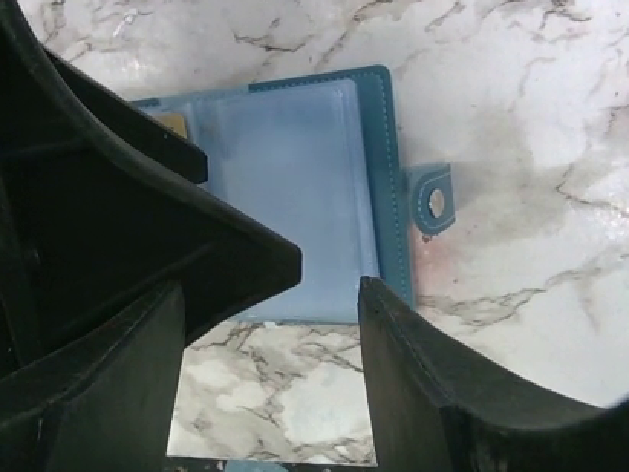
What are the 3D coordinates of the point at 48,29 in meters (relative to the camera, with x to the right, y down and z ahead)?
(-0.121, -0.094, 0.264)

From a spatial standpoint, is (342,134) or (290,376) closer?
(342,134)

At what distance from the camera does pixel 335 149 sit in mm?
231

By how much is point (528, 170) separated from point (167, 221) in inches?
5.64

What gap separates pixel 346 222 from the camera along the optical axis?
0.24 m

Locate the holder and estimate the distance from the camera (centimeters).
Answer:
(303, 198), 24.1 centimeters

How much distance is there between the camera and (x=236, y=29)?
0.789 ft

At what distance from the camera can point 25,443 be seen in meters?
0.06

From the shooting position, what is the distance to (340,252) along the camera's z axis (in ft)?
0.79

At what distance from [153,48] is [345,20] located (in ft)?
0.28

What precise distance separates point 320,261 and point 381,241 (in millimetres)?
26

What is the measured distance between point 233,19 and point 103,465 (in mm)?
196

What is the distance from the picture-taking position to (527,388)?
0.08 m

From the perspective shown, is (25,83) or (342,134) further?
(342,134)

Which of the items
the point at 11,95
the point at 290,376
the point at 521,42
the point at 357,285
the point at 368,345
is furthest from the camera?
the point at 290,376

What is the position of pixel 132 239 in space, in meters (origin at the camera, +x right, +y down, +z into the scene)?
(-0.042, 0.001, 0.137)

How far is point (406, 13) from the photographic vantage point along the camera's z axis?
221mm

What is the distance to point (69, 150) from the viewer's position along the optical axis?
118mm
